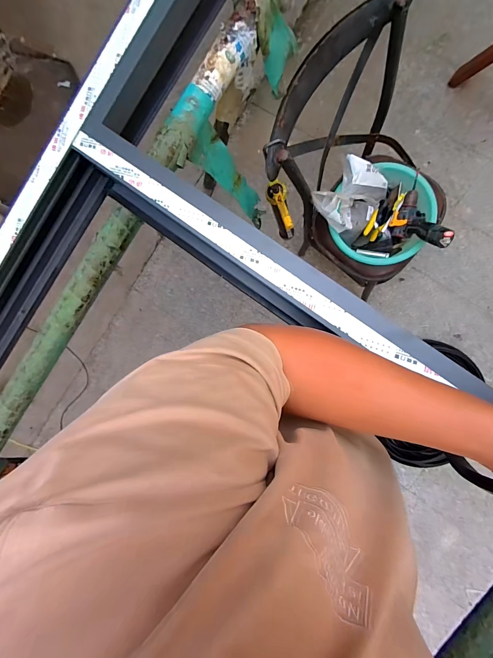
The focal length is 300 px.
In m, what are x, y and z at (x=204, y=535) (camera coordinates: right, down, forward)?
(-0.019, 0.094, 0.133)

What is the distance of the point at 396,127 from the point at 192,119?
157.6 centimetres

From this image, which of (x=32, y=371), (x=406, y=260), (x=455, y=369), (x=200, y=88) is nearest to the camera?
(x=455, y=369)

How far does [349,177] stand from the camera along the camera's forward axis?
91.6 centimetres

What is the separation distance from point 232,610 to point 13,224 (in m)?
0.55

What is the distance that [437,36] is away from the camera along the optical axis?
1476 mm

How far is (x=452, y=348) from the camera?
1375mm

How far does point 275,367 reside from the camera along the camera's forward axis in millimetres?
264

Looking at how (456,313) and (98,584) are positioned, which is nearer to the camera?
(98,584)

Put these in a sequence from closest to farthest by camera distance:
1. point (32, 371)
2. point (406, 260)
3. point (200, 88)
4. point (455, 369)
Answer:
point (455, 369) → point (200, 88) → point (32, 371) → point (406, 260)

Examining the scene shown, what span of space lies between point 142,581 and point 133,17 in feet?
2.06

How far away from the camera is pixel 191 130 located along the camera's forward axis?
507 mm

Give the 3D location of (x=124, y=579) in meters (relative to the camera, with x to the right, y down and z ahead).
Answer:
(-0.045, 0.093, 0.110)

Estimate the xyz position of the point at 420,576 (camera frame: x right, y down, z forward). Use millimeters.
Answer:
(838, 1188, 1366)

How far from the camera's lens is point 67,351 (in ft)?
5.44

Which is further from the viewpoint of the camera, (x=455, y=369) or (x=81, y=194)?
(x=81, y=194)

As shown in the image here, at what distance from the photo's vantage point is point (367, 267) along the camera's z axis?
1018 millimetres

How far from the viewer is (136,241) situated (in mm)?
1665

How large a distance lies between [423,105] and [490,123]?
1.128ft

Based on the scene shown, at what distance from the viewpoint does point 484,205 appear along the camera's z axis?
138.9 centimetres

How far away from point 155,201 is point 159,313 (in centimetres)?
128.2

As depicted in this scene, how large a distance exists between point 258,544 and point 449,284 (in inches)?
62.16
